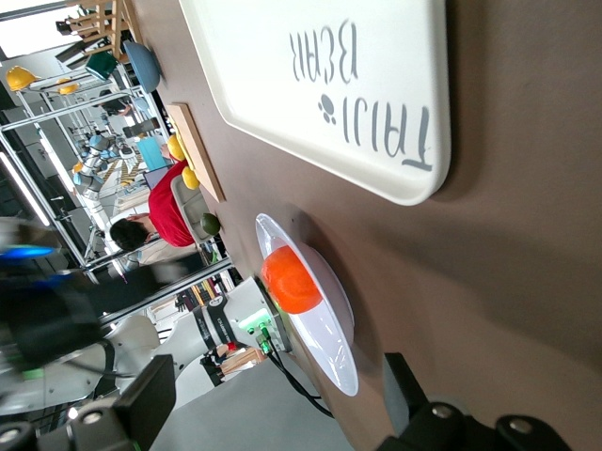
Prompt: How far back from the lens is the orange seen at (x=291, y=278)? Give it in cm.
Response: 35.2 centimetres

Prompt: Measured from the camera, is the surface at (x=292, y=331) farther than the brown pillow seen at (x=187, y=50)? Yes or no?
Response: I can't spot any brown pillow.

